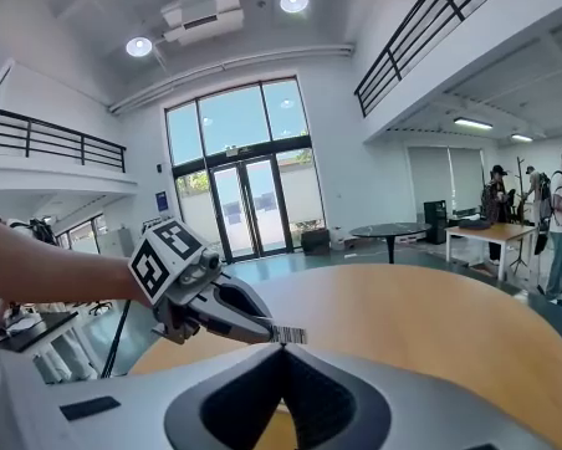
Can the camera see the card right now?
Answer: Yep
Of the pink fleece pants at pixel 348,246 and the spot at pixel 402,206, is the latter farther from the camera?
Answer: No pink fleece pants in view, so I can't say.
